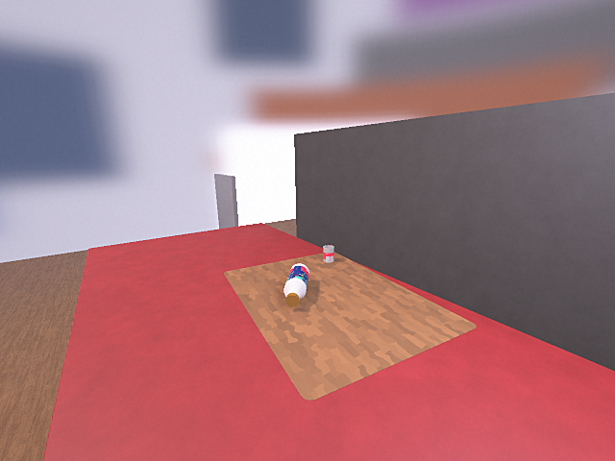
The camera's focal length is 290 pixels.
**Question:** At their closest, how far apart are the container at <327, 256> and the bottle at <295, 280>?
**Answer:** 16.0 centimetres

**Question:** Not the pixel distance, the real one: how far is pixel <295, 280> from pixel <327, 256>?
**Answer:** 28.0 centimetres

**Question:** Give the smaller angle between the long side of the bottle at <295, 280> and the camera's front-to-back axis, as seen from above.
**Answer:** 5 degrees

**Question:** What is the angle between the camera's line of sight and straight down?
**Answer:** 75 degrees

